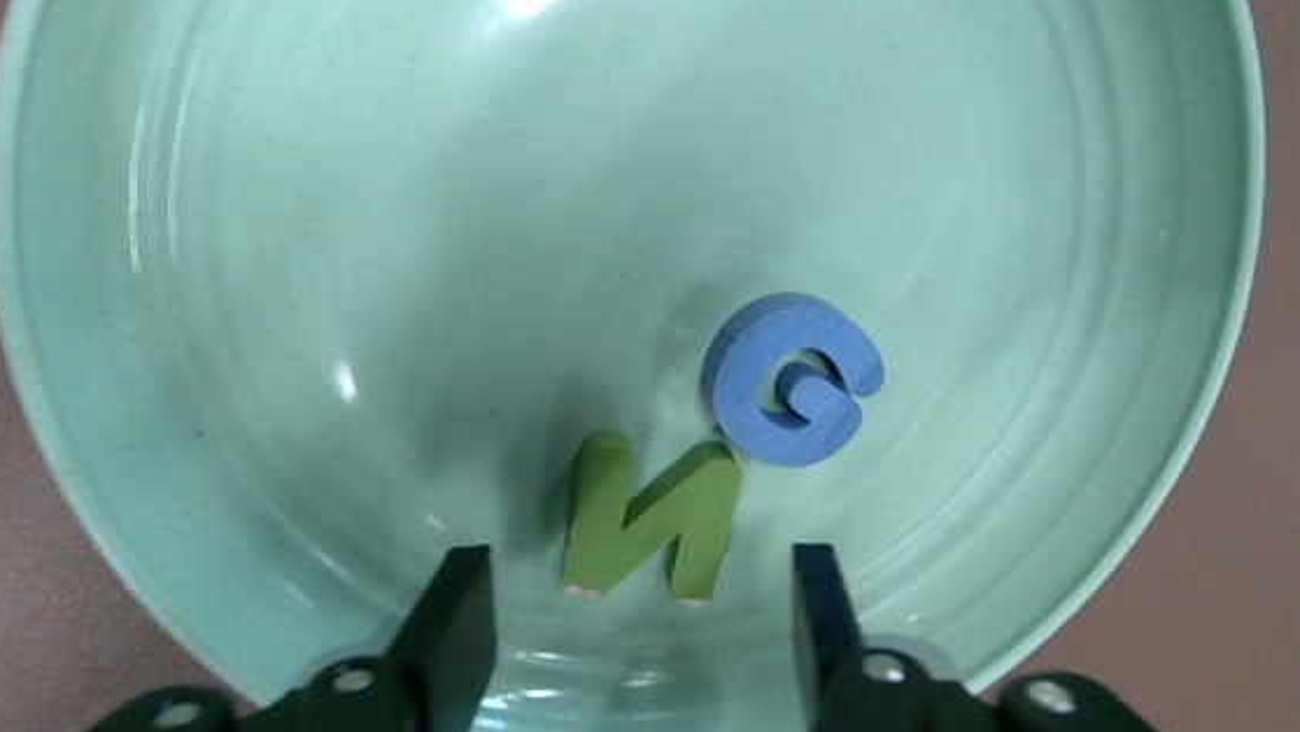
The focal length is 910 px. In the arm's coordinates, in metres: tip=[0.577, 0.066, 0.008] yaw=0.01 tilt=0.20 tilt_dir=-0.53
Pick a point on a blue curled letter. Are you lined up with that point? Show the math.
Blue curled letter: pixel (779, 325)
Going straight down, the gripper lands at: (636, 566)
Error right in the image ~ 0.027 m
Error up in the image ~ 0.047 m
Image right, in the arm's axes = (cos(yaw), sin(yaw)) = (cos(0.01), sin(0.01)) = (1.000, 0.010)
Image up, in the arm's axes = (-sin(yaw), cos(yaw)) = (-0.010, 1.000)
Move = error right * image right + error up * image up = 0.027 * (1.000, 0.010) + 0.047 * (-0.010, 1.000) = (0.027, 0.047) m
Goal = tip + move = (0.577, 0.066) + (0.027, 0.047) = (0.604, 0.113) m
Distance to move = sqrt(0.027**2 + 0.047**2) = 0.054 m
Lined up (within 0.02 m)? 0.054 >= 0.02, so no
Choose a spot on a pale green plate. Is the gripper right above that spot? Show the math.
Pale green plate: pixel (474, 43)
Going straight down, the gripper lands at: (636, 566)
Error right in the image ~ -0.023 m
Error up in the image ~ 0.096 m
Image right, in the arm's axes = (cos(yaw), sin(yaw)) = (cos(0.01), sin(0.01)) = (1.000, 0.010)
Image up, in the arm's axes = (-sin(yaw), cos(yaw)) = (-0.010, 1.000)
Move = error right * image right + error up * image up = -0.023 * (1.000, 0.010) + 0.096 * (-0.010, 1.000) = (-0.024, 0.096) m
Goal = tip + move = (0.577, 0.066) + (-0.024, 0.096) = (0.553, 0.162) m
Distance to move = sqrt((-0.024)**2 + 0.096**2) = 0.099 m
Lined up (within 0.02 m)? 0.099 >= 0.02, so no
